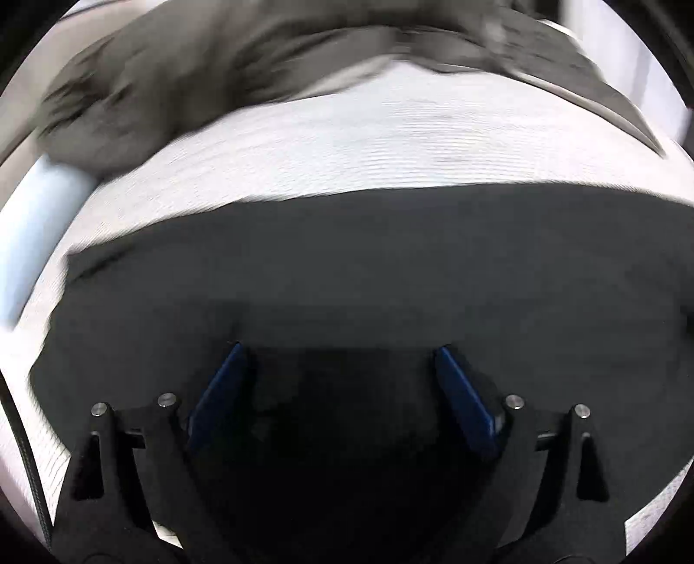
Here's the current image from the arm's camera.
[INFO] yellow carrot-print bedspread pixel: can't see any yellow carrot-print bedspread
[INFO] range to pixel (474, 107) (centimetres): 31.8
